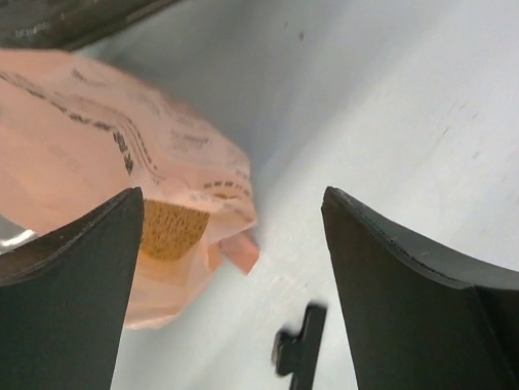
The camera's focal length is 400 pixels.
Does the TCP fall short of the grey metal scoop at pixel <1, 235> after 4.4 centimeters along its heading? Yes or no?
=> Yes
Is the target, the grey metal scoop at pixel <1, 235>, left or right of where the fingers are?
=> Left!
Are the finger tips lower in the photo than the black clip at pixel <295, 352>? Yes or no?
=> No.
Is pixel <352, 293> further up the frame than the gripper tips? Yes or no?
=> No.
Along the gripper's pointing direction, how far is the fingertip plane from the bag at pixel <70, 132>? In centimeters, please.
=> 5.4 centimeters or so.
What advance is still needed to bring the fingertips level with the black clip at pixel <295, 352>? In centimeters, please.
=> Roughly 1.1 centimeters.
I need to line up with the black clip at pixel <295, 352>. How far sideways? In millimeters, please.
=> Probably 60 millimeters to the right.
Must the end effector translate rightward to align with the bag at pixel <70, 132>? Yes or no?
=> No
